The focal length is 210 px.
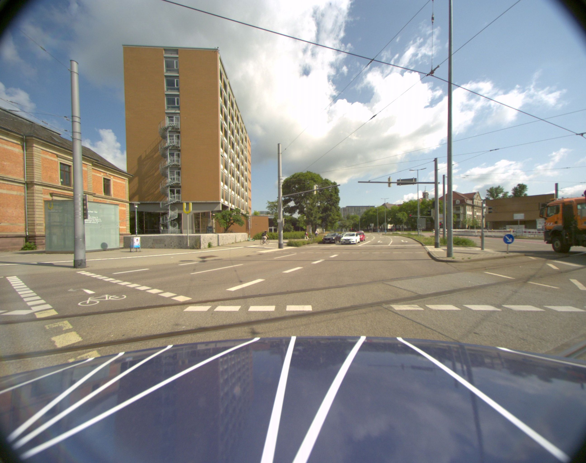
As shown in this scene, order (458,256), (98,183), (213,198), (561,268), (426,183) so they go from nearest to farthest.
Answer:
1. (561,268)
2. (458,256)
3. (426,183)
4. (98,183)
5. (213,198)

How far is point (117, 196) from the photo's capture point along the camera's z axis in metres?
30.7

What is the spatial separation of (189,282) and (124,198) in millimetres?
34317

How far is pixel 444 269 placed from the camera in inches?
326

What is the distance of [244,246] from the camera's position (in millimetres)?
23741

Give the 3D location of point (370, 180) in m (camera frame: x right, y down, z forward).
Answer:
(6.79, -4.72, 18.34)

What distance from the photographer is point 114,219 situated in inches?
741

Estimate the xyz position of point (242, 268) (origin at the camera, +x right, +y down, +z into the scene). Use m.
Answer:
(-2.63, 1.73, 10.36)

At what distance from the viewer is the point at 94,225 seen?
17182 millimetres

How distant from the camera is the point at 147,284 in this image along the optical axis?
7116 millimetres

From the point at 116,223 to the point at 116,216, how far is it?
0.62 meters

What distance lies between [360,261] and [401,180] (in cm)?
1026

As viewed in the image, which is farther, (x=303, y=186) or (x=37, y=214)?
(x=303, y=186)

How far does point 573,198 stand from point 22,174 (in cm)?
4315

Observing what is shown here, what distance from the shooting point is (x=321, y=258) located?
42.5ft

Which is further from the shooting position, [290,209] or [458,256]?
[290,209]

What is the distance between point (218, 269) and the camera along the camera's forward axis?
33.7 ft

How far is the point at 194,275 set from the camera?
872cm

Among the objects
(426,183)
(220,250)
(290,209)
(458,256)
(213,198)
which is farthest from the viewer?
(290,209)

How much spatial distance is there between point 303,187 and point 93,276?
55312mm

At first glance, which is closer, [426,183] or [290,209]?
[426,183]

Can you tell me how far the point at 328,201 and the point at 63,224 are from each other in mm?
52039

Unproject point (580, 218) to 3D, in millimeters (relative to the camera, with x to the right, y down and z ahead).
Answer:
(16308, -886, 11729)
